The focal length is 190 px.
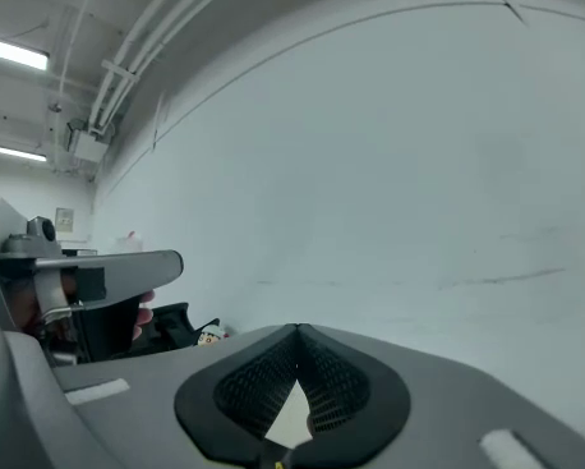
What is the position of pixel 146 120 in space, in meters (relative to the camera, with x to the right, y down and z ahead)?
(-1.599, -1.232, 1.632)

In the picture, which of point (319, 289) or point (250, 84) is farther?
point (250, 84)

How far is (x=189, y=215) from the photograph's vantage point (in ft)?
3.253

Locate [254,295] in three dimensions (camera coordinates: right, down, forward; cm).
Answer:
(-14.9, 24.1, 73.3)

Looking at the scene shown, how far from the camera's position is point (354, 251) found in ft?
1.812

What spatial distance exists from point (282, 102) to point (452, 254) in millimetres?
817

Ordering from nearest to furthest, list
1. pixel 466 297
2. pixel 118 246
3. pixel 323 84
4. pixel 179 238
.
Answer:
pixel 466 297
pixel 323 84
pixel 179 238
pixel 118 246

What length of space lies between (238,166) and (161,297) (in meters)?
1.049

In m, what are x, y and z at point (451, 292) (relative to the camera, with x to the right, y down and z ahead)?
(0.416, 0.152, 0.408)

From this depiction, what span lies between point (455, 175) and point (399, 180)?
0.158 metres

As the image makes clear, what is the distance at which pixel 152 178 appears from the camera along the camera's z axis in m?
1.333

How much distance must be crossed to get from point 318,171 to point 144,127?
2.168m

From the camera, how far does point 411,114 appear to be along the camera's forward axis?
47.0cm

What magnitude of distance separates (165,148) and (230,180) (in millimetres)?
906

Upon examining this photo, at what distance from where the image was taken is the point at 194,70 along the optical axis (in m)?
1.213

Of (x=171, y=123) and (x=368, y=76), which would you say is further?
(x=171, y=123)

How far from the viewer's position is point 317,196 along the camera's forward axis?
0.621 meters

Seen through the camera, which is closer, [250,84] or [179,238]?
[250,84]

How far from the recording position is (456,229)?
411mm

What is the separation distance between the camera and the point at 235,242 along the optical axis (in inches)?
31.33

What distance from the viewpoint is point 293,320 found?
2.102 ft

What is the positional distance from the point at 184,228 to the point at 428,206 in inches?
44.48

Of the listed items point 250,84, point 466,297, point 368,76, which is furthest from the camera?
point 250,84
